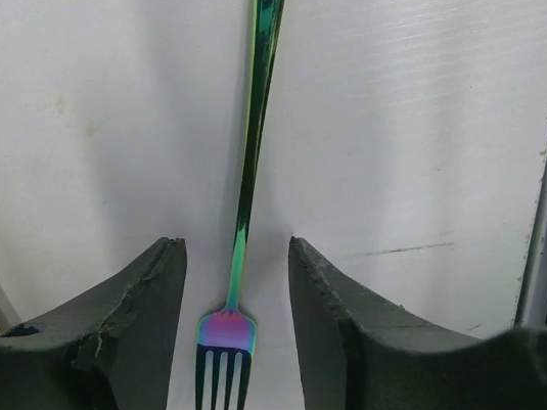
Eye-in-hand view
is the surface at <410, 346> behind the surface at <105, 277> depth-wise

Nope

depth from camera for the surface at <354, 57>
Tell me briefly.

0.125 meters from the camera.

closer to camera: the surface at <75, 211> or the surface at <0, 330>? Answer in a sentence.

The surface at <75, 211> is closest.

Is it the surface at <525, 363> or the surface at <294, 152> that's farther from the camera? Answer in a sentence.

I'd go with the surface at <294, 152>.

